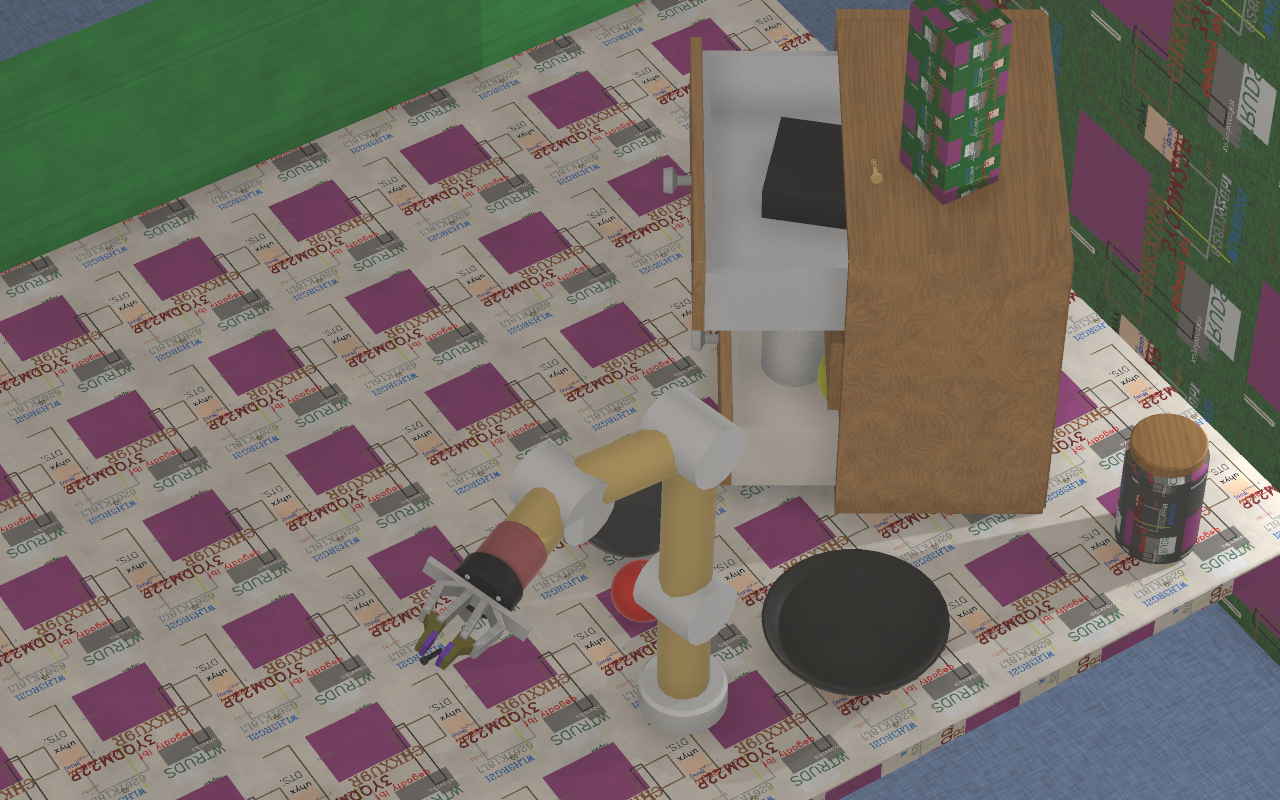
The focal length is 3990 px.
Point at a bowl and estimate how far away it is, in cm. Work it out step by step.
Pixel: (855, 621)
Endpoints: (762, 622), (949, 622)
Size in pixels = 949 − 762 = 187 px
Physical size ≈ 18.6 cm
Distance = focal length × physical size ÷ size in pixels = 3990 × 18.6 ÷ 187 = 396.9 cm
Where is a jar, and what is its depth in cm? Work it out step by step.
Pixel: (1162, 489)
Endpoints: (1151, 563), (1173, 414)
Size in pixels = √((1173 − 1151)² + (563 − 414)²) = 151 px
Physical size ≈ 16.0 cm
Distance = focal length × physical size ÷ size in pixels = 3990 × 16.0 ÷ 151 = 422.8 cm
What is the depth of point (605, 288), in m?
4.343
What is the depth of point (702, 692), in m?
3.908
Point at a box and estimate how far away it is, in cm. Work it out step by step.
Pixel: (955, 95)
Endpoints: (904, 98), (1004, 105)
Size in pixels = √((1004 − 904)² + (105 − 98)²) = 100 px
Physical size ≈ 9.8 cm
Distance = focal length × physical size ÷ size in pixels = 3990 × 9.8 ÷ 100 = 391.0 cm
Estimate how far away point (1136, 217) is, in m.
4.739
